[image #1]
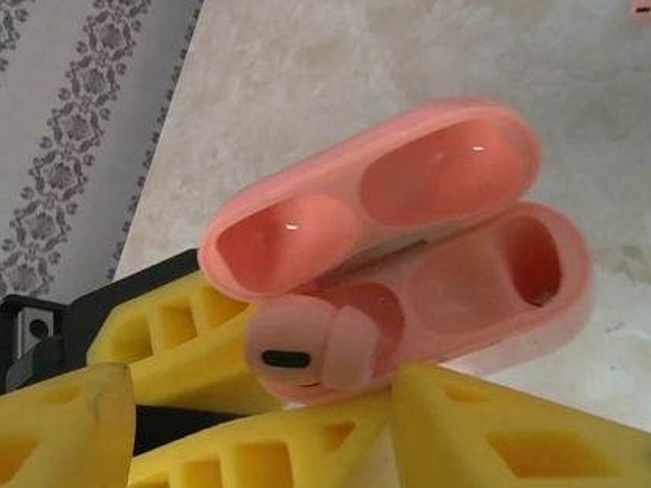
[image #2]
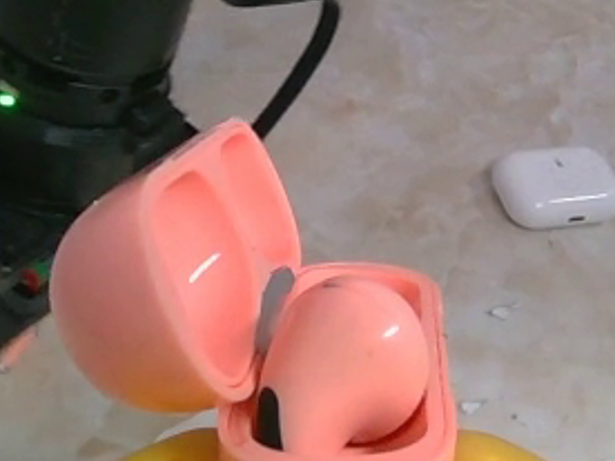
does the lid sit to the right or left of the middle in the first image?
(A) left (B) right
B
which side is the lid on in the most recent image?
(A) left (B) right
A
